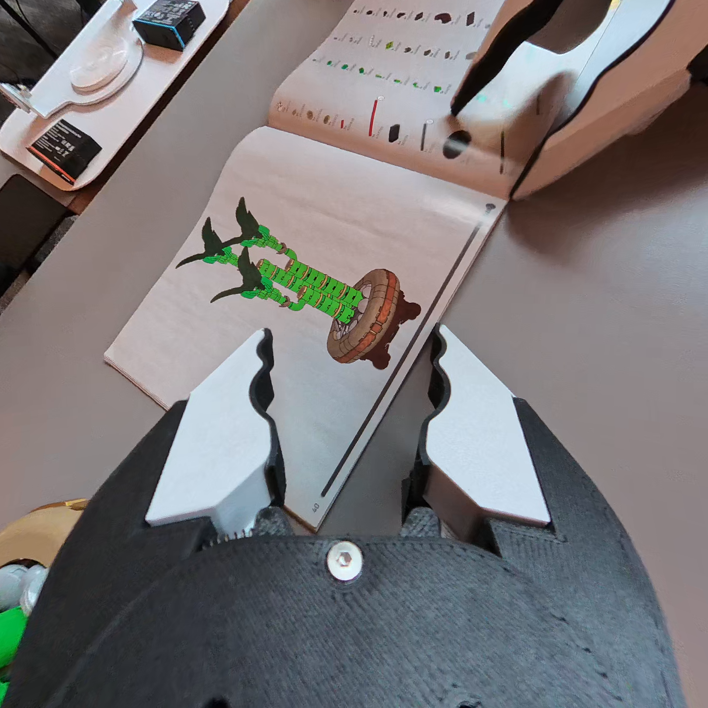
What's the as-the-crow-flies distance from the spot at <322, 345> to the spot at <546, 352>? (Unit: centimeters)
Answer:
11.0 cm
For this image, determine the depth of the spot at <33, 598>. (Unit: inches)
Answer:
4.0 in
